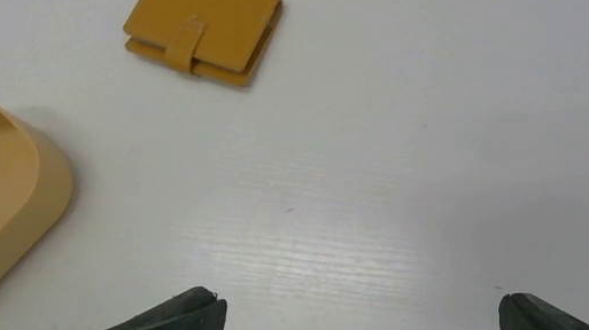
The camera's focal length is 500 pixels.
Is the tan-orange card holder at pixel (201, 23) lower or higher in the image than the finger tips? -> higher
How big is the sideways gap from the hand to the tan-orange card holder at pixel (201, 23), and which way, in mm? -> 124 to the left
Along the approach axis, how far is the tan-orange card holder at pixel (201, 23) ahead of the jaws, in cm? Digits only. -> 28
